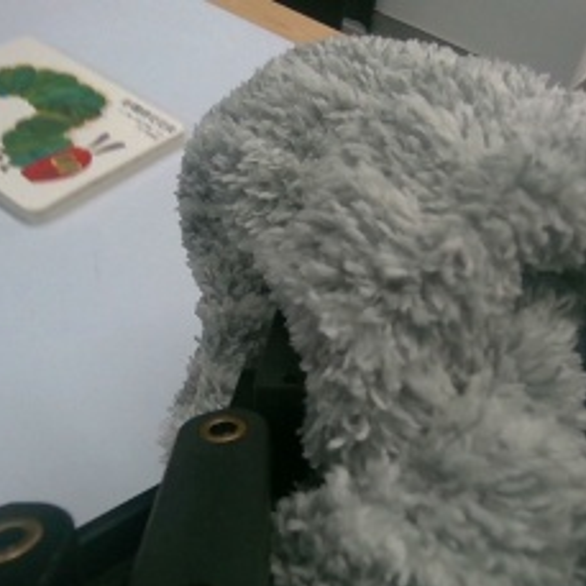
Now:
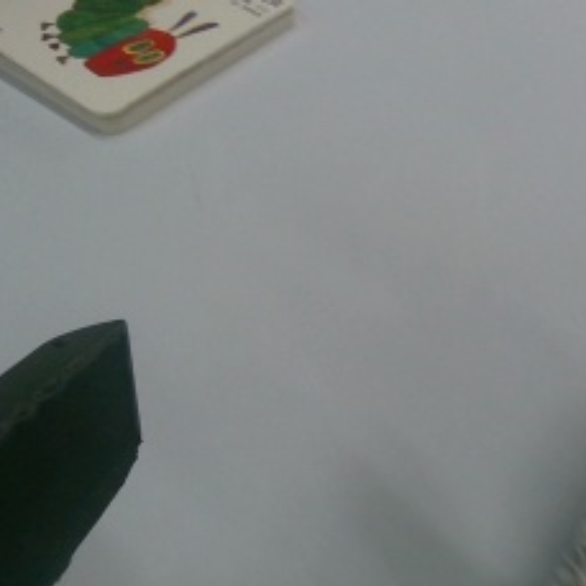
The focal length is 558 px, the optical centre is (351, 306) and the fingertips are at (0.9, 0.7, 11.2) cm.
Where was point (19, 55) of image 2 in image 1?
out of view
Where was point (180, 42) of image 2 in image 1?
[95, 157]
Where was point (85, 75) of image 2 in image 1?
[21, 181]
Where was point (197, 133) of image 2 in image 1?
[101, 225]
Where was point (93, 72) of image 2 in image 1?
[27, 179]
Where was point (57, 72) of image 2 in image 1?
[0, 179]
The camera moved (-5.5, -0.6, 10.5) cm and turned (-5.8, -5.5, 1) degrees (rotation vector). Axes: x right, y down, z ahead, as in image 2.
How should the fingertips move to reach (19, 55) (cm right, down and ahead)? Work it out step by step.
In image 1: out of view, so can't triangulate
Estimated depth ≈ 25.1 cm
Right of the camera ≈ -15.1 cm
Down from the camera ≈ -11.4 cm
From the fingertips = (right, down, depth) − fingertips = (-15.1, -11.4, 25.1) − (0.9, 0.7, 11.2) = (-16.0, -12.1, 13.9) cm
Between the fingers? no
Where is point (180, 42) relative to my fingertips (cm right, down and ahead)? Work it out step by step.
In image 1: (95, 157)
Lens distortion: small
Without the rotation = (95, 157) rotated by (5.8, 5.5, -1) degrees = (147, 106)
Shift in y = 106 − 42 = 64 px
Pixels from centre = 106 − 306 = -200 px
Depth = (focal length × move down − pixels from centre × move ahead) / shift = (558 × (-0.6) − (-200) × 10.5) / 64 = (-334.8 − (-2100)) / 64 = 1765.2 / 64 = 27.6 cm
Right of the camera = (x − centre x) × depth / focal length = (180 − 351) × 27.6 / 558 = -8.5 cm
Down from the camera = (y − centre y) × depth / focal length = (42 − 306) × 27.6 / 558 = -13.1 cm
From the fingertips = (right, down, depth) − fingertips = (-8.5, -13.1, 27.6) − (0.9, 0.7, 11.2) = (-9.4, -13.8, 16.4) cm
Between the fingers? no
